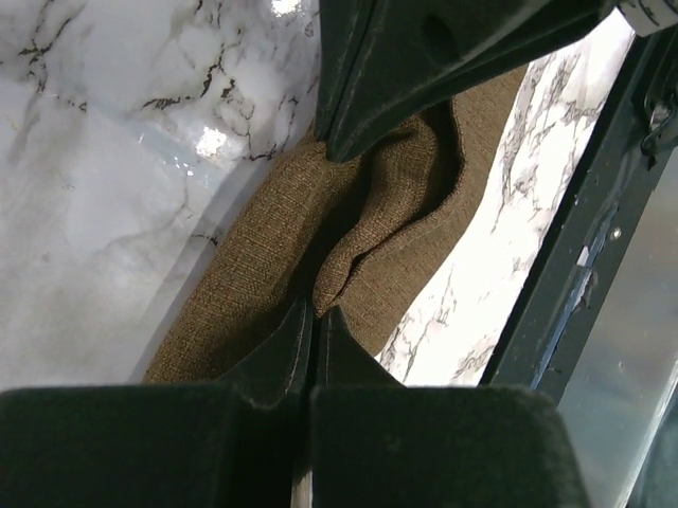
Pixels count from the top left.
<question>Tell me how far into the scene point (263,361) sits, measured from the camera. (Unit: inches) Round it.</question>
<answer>Roughly 4 inches.</answer>
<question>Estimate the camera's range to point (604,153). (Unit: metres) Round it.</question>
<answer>0.31 metres.</answer>
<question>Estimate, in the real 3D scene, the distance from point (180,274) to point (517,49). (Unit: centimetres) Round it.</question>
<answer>approx 12 centimetres</answer>
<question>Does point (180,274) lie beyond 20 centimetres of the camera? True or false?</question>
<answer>false</answer>
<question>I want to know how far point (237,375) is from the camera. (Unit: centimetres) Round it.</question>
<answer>Approximately 8 centimetres.</answer>
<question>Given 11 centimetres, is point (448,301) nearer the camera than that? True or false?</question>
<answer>false</answer>
